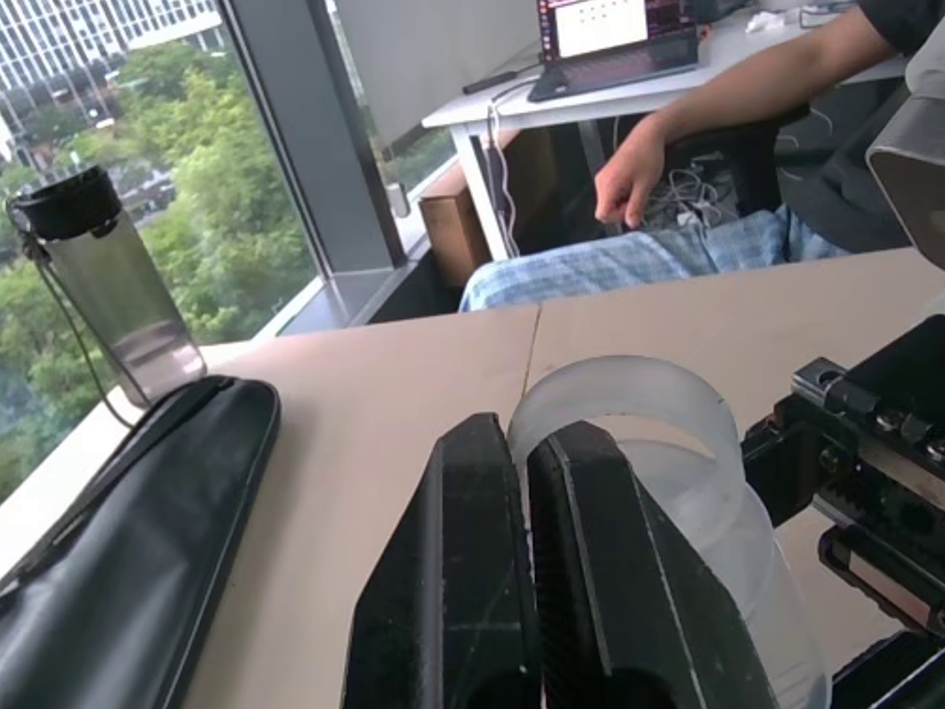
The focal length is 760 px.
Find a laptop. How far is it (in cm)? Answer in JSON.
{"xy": [614, 6], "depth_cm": 123.0}
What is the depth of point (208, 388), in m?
0.53
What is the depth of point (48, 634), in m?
0.36
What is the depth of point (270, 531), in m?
0.42
